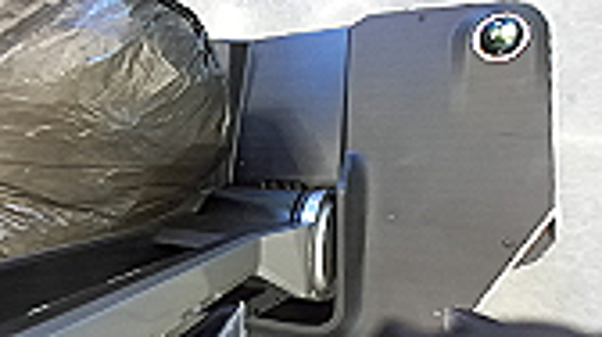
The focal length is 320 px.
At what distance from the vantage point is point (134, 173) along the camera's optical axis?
0.931 ft

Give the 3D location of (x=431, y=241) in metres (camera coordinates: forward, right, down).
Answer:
(0.367, 0.149, 0.084)

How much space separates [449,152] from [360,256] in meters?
0.159

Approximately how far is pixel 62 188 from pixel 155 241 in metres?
0.085

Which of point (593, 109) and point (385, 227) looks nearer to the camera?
point (385, 227)

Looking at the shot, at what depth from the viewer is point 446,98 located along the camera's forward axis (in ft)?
1.249

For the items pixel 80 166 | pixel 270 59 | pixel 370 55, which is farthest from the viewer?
pixel 270 59

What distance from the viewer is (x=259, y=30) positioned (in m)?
0.823

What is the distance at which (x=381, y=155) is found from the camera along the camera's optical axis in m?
0.396

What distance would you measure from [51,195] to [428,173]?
0.367 meters

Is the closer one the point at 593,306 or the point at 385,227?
the point at 385,227

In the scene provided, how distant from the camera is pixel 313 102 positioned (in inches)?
18.52

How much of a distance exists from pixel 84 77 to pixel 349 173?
0.889 feet

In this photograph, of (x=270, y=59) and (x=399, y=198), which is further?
(x=270, y=59)

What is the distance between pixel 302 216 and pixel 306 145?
15.7 cm

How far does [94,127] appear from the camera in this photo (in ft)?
0.826

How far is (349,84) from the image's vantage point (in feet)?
1.403

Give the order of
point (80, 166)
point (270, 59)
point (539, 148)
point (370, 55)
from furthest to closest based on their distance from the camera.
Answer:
1. point (270, 59)
2. point (370, 55)
3. point (539, 148)
4. point (80, 166)

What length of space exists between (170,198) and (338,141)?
22.4cm

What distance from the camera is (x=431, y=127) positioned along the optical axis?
1.256ft

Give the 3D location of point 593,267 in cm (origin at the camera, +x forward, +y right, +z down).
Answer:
(55.1, 49.9, 16.9)

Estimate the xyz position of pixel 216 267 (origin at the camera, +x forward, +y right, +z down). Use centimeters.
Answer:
(20.8, -5.4, 6.4)

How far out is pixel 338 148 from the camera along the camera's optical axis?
436 mm
